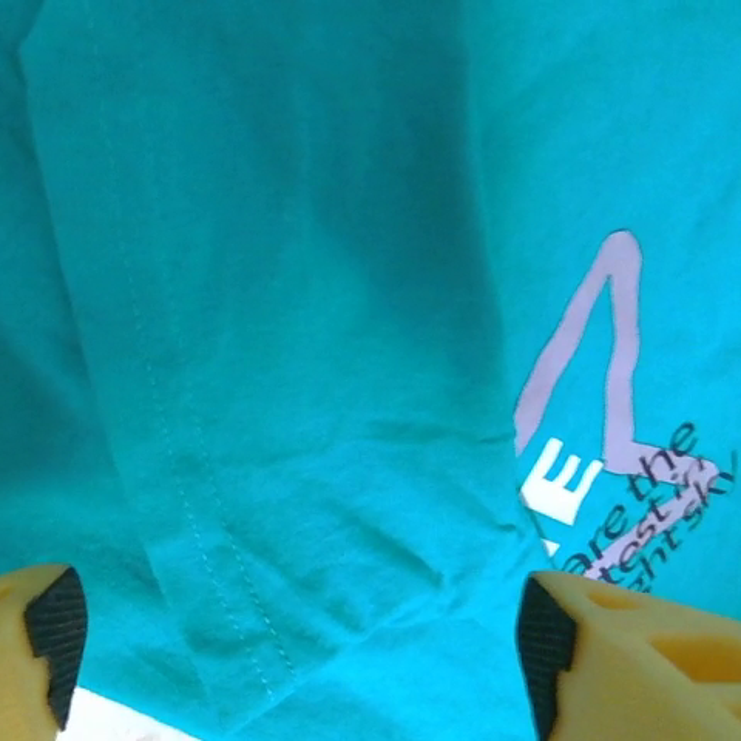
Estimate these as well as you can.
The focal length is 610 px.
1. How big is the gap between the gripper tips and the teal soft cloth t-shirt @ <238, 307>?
5.6 cm.
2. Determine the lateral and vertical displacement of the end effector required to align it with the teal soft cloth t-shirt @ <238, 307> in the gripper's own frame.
1.2 cm to the left and 3.1 cm up.
